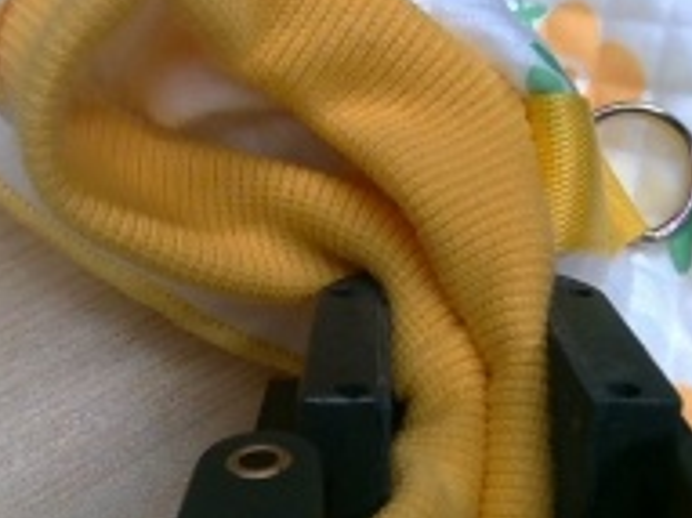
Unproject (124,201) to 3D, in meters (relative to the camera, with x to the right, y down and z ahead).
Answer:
(-0.026, -0.007, 0.094)

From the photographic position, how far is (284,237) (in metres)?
0.098

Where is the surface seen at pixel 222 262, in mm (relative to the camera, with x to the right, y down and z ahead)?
(-15, 1, 96)

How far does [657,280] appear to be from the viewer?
115 mm

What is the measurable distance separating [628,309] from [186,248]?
6.2 centimetres

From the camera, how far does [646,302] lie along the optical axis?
113mm

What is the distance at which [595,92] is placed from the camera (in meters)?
0.140

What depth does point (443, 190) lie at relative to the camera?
0.087m

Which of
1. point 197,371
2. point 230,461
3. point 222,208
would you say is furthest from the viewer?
point 197,371

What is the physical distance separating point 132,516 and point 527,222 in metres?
0.072

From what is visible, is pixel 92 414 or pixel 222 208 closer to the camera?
pixel 222 208

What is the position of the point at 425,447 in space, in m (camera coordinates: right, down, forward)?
(0.009, 0.020, 0.084)

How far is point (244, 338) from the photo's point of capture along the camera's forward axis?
0.112 metres

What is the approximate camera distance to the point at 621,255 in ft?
0.382

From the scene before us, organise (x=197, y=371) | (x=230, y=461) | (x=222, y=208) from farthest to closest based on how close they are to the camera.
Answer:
(x=197, y=371) > (x=222, y=208) > (x=230, y=461)

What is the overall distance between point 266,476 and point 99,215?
41 millimetres

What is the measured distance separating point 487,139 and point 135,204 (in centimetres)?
4.2

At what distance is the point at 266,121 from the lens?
0.315ft

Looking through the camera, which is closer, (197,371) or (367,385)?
(367,385)

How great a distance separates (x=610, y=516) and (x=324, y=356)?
0.107 feet

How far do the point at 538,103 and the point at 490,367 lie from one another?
0.033m

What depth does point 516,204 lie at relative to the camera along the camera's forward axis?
3.44 inches

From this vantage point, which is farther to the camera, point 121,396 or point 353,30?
point 121,396
